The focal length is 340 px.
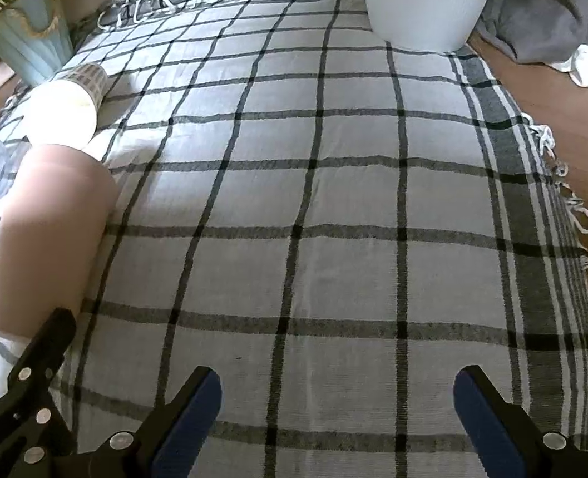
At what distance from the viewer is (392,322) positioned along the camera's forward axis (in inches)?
6.05

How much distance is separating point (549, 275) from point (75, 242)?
0.27 meters

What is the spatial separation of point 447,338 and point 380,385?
0.04m

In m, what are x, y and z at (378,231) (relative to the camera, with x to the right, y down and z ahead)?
(0.045, -0.005, 0.181)

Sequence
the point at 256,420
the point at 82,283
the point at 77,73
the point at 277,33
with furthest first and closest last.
the point at 277,33, the point at 77,73, the point at 82,283, the point at 256,420

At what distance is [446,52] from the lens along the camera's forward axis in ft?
0.92

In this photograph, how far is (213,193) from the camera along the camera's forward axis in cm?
20.9

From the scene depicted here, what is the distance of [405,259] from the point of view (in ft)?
0.56

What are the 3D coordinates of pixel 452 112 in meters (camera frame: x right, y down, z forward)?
(0.116, -0.100, 0.228)

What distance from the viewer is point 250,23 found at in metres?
0.35

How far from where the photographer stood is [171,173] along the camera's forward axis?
225 millimetres

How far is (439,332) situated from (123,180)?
23.0 cm

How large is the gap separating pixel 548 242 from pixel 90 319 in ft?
0.91

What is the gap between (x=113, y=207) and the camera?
21.2 cm

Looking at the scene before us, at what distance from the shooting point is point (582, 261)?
0.487 feet

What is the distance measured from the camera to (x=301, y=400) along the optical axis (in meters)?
0.14

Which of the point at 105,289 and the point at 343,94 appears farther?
the point at 343,94

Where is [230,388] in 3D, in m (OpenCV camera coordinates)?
(-0.031, 0.068, 0.147)

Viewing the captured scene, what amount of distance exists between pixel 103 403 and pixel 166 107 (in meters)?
0.23

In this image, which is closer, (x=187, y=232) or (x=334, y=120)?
(x=187, y=232)

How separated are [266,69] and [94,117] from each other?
155 millimetres

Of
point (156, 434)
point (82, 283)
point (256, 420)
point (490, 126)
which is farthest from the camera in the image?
point (490, 126)

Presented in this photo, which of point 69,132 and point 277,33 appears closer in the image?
point 69,132
